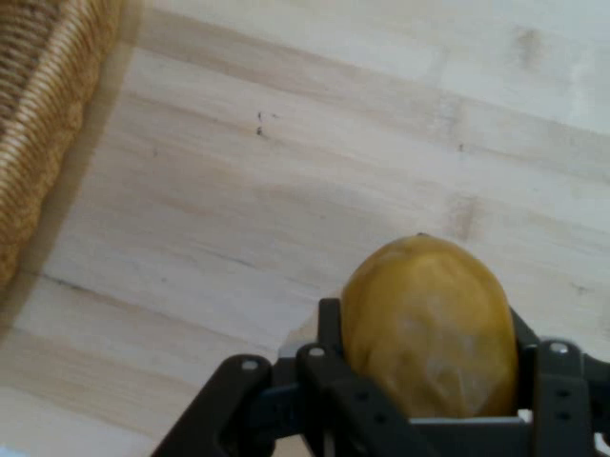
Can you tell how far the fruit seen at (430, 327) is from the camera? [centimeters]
14.1 cm.

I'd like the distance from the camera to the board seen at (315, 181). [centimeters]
26.2 cm.

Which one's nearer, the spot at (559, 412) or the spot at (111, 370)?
The spot at (559, 412).

